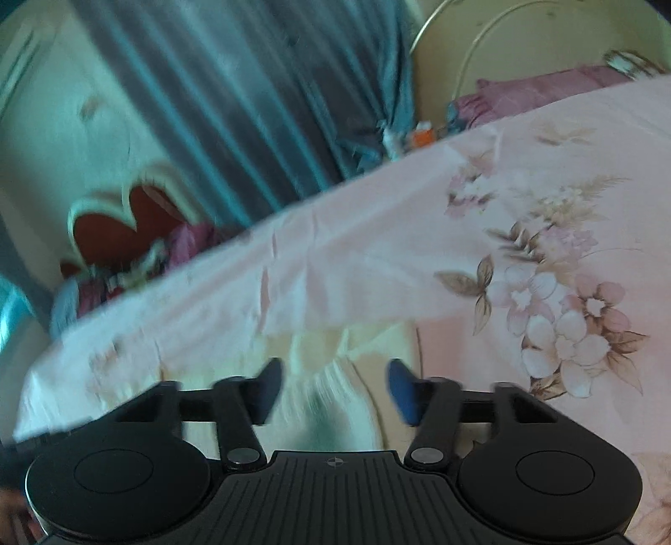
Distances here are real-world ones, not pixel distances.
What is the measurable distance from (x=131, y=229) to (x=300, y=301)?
1.82m

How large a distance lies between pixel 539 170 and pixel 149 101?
1604 mm

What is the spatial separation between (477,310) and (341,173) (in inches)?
53.12

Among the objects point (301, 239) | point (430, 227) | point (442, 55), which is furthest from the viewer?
point (442, 55)

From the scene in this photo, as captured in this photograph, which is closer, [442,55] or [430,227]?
[430,227]

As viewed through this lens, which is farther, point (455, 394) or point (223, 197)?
point (223, 197)

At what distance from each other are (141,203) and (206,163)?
52.8 centimetres

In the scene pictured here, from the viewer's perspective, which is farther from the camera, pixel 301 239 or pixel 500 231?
pixel 301 239

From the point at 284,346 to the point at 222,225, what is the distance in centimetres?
154.9

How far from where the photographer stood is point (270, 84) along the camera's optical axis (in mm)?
1127

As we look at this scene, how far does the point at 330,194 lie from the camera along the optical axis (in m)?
0.41

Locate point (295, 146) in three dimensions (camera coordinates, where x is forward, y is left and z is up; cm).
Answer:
(135.8, 18.9, 67.9)

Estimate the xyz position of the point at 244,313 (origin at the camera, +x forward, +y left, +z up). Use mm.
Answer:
(331, 99, -25)

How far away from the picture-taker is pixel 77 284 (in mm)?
1513

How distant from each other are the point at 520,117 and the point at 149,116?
1.56m

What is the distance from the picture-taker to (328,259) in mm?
323

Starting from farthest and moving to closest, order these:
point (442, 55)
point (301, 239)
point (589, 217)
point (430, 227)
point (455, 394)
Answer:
point (442, 55) → point (301, 239) → point (430, 227) → point (589, 217) → point (455, 394)

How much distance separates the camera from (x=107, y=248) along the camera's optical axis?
1.67 meters

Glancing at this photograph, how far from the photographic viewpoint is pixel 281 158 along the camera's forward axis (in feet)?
4.63

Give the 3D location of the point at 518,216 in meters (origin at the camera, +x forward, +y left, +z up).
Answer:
(0.240, -0.163, 0.066)

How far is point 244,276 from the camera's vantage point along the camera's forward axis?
37.5 centimetres

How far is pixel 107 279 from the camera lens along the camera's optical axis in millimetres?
1599

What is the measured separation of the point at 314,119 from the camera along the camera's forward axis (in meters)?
1.26
